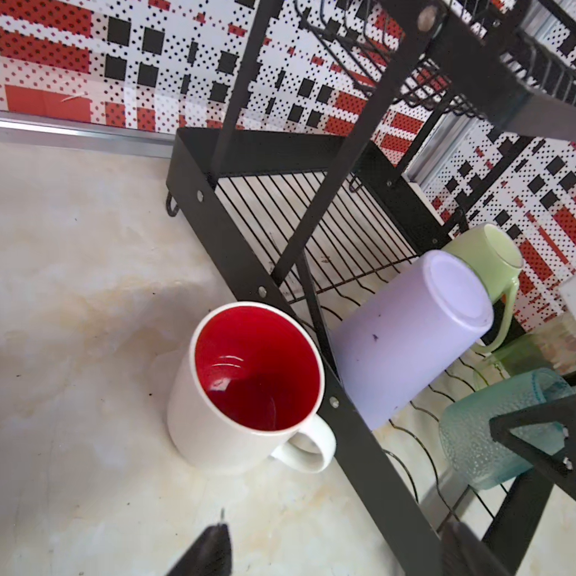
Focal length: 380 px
A hand reaching in from which edge of the photo is less likely to knock the pale-green mug, left or right?
left

From the camera's view, does the pale-green mug add to the count of things on the gripper's left side?
no

Rotate the picture 90 degrees anticlockwise: which edge, top or bottom, is the cup now closer to?
top

For which would a laser rangefinder at the camera measure a shorter light flight time: the pale-green mug or the cup?
the cup

